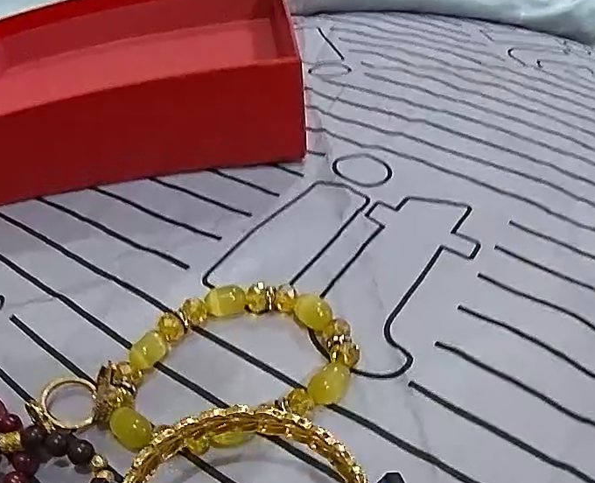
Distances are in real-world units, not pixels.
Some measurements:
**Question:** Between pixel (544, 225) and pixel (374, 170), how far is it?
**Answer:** The vector from pixel (374, 170) to pixel (544, 225) has a length of 0.079 m.

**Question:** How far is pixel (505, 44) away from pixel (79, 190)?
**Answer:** Pixel (505, 44) and pixel (79, 190) are 0.325 m apart.

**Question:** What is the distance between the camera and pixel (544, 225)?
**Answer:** The z-distance from the camera to pixel (544, 225) is 0.214 m.

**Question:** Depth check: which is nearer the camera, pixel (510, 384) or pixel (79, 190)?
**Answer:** Between pixel (510, 384) and pixel (79, 190), the one more in the foreground is pixel (510, 384).

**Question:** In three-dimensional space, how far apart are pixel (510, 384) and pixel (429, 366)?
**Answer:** As the crow flies, pixel (510, 384) to pixel (429, 366) is 0.027 m.

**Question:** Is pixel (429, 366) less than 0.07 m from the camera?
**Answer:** No

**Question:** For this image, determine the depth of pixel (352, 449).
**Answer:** The picture puts pixel (352, 449) at a depth of 0.144 m.

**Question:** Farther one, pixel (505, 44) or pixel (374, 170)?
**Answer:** In terms of distance to the camera, between pixel (505, 44) and pixel (374, 170) the larger belongs to pixel (505, 44).

